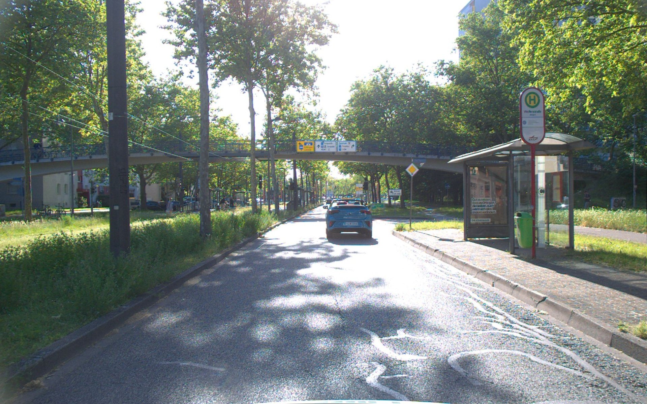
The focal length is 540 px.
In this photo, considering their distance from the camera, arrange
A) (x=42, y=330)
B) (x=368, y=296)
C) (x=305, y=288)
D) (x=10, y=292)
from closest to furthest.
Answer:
(x=42, y=330) < (x=10, y=292) < (x=368, y=296) < (x=305, y=288)

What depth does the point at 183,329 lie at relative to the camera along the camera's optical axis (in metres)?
6.35

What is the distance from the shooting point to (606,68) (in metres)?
24.8

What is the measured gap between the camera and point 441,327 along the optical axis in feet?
21.3

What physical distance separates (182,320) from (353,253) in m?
8.69

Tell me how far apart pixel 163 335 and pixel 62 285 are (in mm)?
2794

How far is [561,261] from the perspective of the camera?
35.9 ft

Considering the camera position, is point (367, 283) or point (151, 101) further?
point (151, 101)

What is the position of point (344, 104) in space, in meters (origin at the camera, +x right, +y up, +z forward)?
(1.91, 11.17, 67.76)

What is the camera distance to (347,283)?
9650mm

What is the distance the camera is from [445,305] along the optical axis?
7.71 metres

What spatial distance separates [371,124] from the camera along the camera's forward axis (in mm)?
66652

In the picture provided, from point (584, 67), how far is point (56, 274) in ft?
68.6

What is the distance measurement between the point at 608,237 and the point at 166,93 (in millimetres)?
67832

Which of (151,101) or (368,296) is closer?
(368,296)

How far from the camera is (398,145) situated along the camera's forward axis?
189 feet

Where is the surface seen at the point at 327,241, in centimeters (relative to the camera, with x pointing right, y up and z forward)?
(-4, -142, 1884)

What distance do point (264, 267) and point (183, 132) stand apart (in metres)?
54.3

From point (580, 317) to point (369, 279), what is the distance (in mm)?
4301

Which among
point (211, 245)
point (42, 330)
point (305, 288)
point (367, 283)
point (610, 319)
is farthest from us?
point (211, 245)

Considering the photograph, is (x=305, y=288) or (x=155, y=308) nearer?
(x=155, y=308)

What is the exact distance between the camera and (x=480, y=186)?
16940mm

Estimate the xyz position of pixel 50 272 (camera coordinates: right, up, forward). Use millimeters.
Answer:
(-4551, -1148, 8909)
